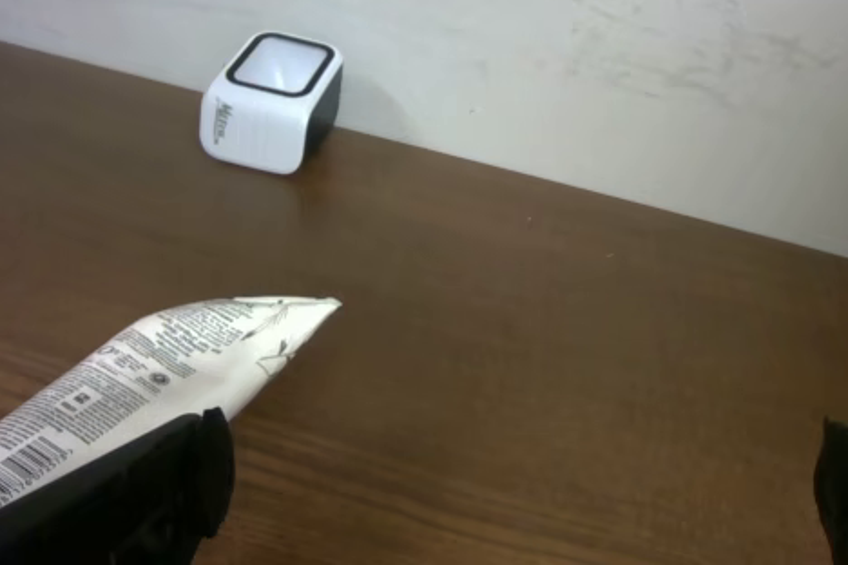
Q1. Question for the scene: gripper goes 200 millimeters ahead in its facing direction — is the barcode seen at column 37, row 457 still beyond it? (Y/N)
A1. N

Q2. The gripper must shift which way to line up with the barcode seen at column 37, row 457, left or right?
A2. left

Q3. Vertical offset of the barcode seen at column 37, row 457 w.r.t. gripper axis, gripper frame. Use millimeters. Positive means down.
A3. 83

